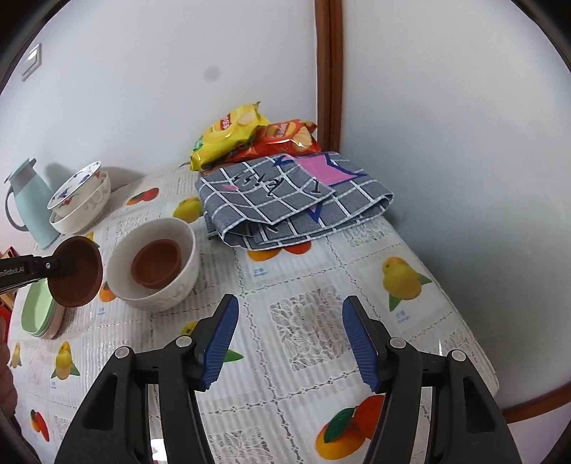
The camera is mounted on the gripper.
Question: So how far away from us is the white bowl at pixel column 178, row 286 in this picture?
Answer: 7.6 inches

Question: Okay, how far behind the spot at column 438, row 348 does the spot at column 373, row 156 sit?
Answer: 11.3 inches

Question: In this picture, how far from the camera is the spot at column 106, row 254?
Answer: 11.2 inches

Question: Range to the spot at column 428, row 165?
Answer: 12.4 inches

